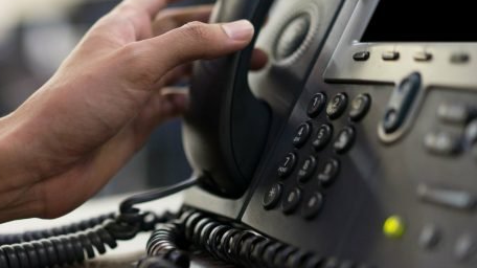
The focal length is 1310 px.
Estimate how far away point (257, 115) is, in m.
0.806
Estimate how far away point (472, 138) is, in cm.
62.8
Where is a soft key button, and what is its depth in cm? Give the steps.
Position in the image: (401, 103)
Edges: (385, 132), (416, 72)
Span in pixels = sqrt((416 - 385)^2 + (132 - 72)^2) = 68 px
Physical span: about 3.5 cm
Depth = focal length * physical span / span in pixels = 1310 * 3.5 / 68 = 67.4 cm
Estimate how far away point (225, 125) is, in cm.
80.2
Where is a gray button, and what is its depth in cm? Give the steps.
Position in the image: (446, 197)
Edges: (416, 191), (475, 202)
Span in pixels = sqrt((475 - 416)^2 + (202 - 191)^2) = 60 px
Physical span: about 2.9 cm
Depth = focal length * physical span / span in pixels = 1310 * 2.9 / 60 = 63.3 cm
